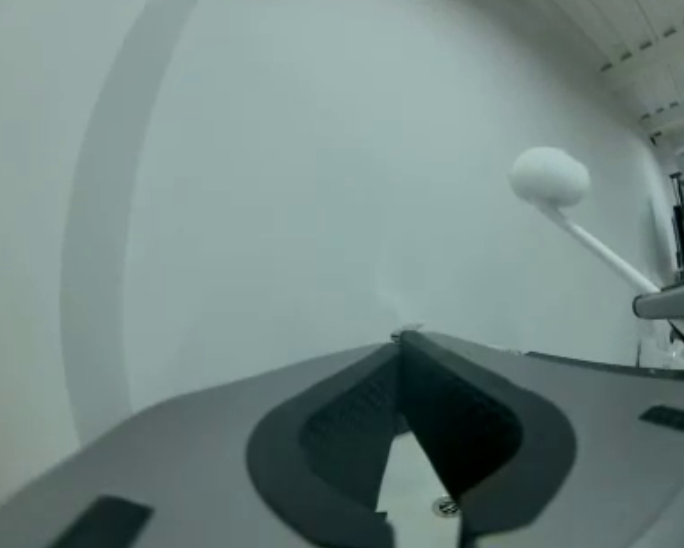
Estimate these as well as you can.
- Which is further into the scene, point (215,243) or the brush at pixel (549,175)?
- point (215,243)
- Depth-wise, point (424,154) or point (275,97): which comes first?
- point (275,97)
- Is point (199,320) nearer the camera than point (390,27), or is it the reverse?
- point (199,320)
- State how much farther from the camera point (250,2) is than point (524,161).
- 9.0 inches
- Distance, the brush at pixel (549,175) to point (199,320)?
- 25.5 inches
- How far off is point (215,243) from point (275,97)?
- 14.2 inches
